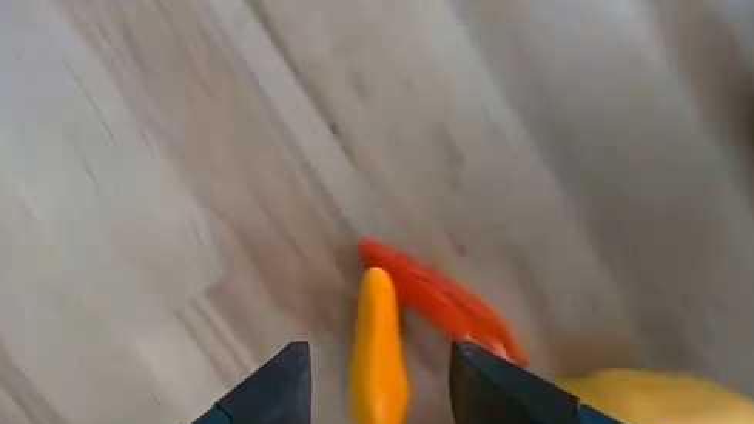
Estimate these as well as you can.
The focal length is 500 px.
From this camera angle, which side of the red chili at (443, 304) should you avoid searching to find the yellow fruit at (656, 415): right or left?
left
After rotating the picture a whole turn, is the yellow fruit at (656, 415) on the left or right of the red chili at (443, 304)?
right
